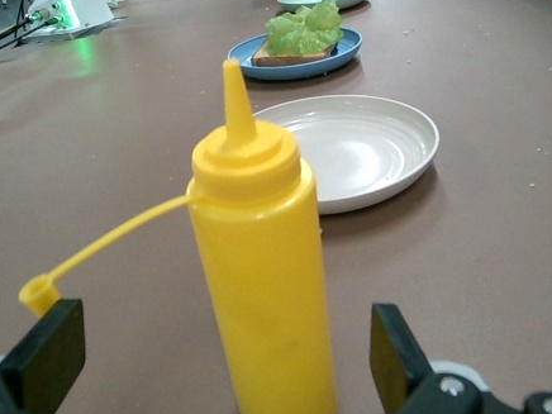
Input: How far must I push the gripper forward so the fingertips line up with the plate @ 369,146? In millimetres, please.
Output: 290mm forward.
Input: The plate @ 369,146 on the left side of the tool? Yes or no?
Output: No.
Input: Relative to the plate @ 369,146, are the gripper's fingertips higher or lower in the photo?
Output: The gripper's fingertips are lower in the photo.
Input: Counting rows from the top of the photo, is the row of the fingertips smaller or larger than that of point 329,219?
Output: The row number is larger for the fingertips.
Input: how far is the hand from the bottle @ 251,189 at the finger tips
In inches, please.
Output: 1.7in from the fingertips.
